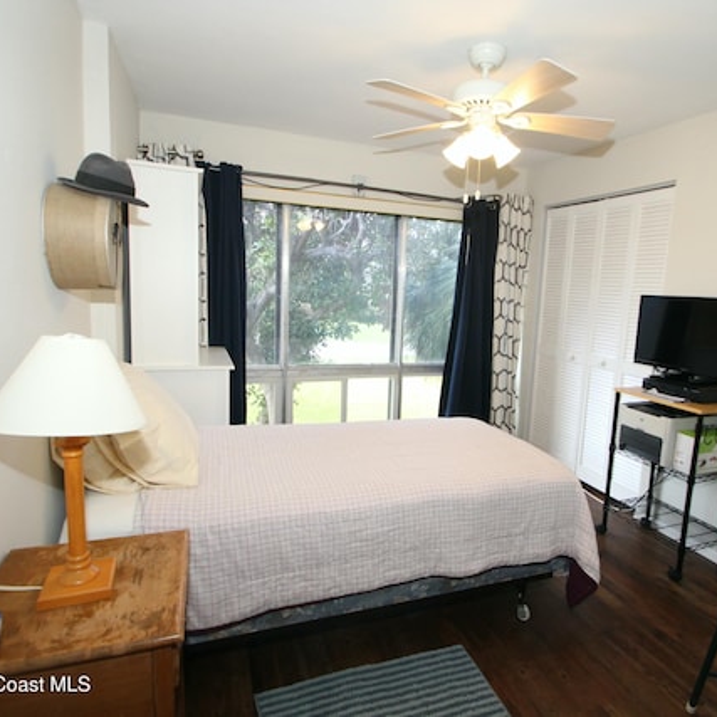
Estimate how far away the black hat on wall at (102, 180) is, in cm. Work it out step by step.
Edges: (56, 180), (148, 205)
Physical size ≈ 33.2 cm
Size in pixels = √((148 − 56)² + (205 − 180)²) = 95 px
Focal length ≈ 490 px
Distance from the camera = focal length × physical size / size in pixels = 490 × 33.2 / 95 = 171.2 cm
